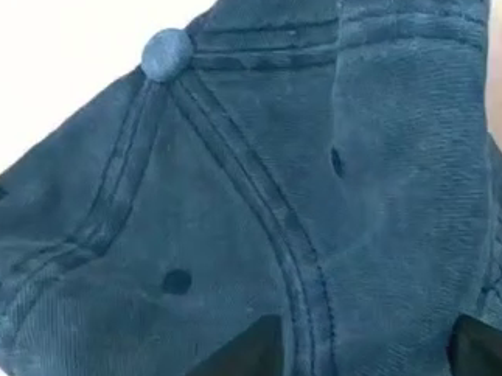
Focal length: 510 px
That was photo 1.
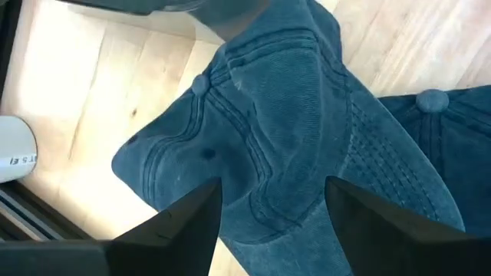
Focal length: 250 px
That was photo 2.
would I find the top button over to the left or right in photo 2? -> right
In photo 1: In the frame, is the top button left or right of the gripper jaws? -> left
